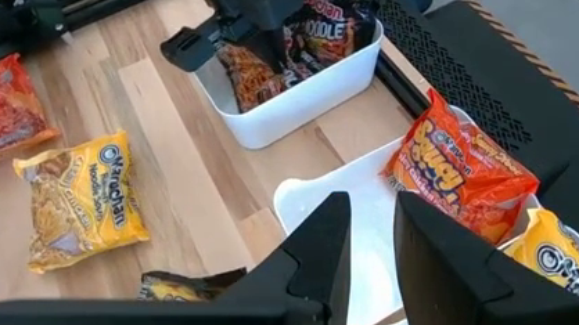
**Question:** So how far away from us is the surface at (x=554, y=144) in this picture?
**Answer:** around 77.8 cm

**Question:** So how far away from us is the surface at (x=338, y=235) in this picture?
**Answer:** around 8.1 cm

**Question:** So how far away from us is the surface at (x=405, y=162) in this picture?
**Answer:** around 42.2 cm

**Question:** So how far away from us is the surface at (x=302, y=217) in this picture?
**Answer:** around 42.2 cm

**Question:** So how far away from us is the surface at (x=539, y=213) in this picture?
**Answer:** around 32.6 cm

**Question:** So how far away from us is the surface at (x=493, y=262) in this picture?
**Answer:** around 6.8 cm

